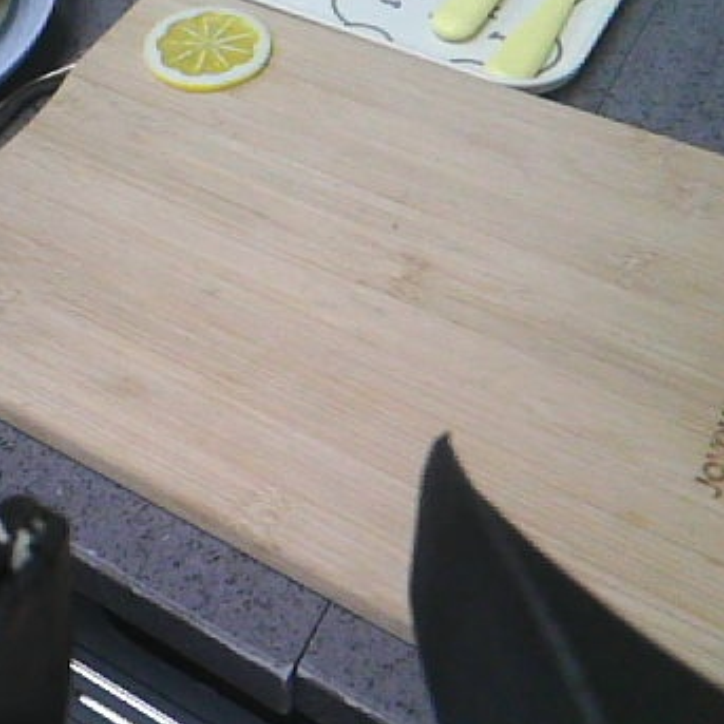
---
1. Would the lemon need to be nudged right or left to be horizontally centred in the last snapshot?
Right.
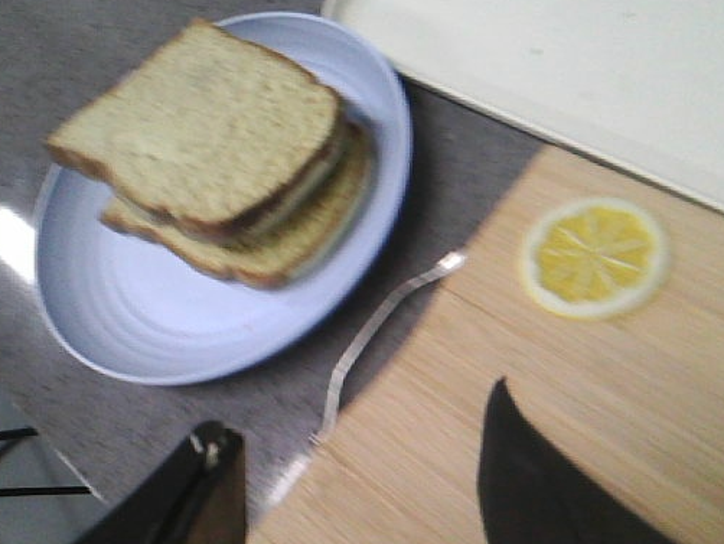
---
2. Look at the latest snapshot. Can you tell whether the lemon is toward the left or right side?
Right.
